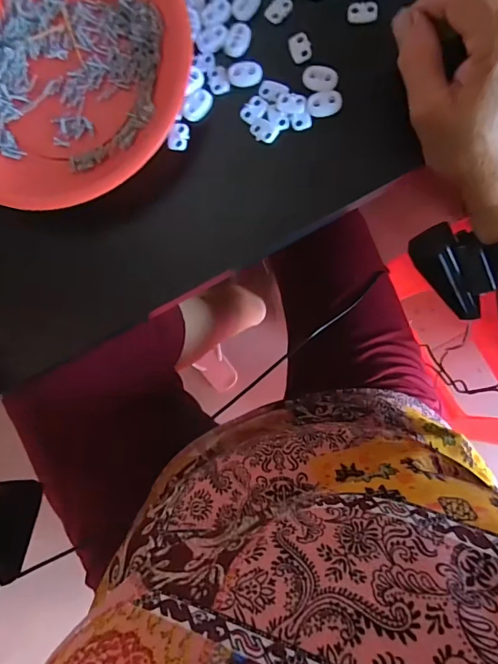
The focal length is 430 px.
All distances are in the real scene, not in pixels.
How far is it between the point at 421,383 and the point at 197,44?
0.372 metres

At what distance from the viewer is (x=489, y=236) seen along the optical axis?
275mm

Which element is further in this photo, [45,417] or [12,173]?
[45,417]

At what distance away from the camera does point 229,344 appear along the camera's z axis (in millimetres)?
1029

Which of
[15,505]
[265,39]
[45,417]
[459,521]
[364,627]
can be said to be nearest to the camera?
[364,627]

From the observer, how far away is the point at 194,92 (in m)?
0.296

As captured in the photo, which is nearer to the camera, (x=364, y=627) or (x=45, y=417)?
(x=364, y=627)

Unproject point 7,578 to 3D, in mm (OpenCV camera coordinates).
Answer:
(-182, 186, 326)

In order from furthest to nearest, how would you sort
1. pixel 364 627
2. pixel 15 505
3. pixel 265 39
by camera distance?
pixel 15 505 → pixel 265 39 → pixel 364 627

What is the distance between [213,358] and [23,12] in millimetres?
787

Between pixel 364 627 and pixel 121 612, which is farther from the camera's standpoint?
pixel 121 612

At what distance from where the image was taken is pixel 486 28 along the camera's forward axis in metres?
0.217

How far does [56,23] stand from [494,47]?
0.966 ft

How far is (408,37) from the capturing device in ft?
0.819

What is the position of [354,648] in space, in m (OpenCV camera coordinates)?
(0.039, 0.118, 0.162)

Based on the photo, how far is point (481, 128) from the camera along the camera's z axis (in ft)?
0.772

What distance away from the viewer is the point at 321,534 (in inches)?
7.85

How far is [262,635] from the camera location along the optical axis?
0.174 metres

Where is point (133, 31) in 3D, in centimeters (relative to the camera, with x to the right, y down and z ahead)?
(-8.1, -21.1, 30.4)

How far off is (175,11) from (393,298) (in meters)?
0.363

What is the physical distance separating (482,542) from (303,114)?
263 millimetres

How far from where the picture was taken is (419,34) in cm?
24.5

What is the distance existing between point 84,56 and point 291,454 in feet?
1.040
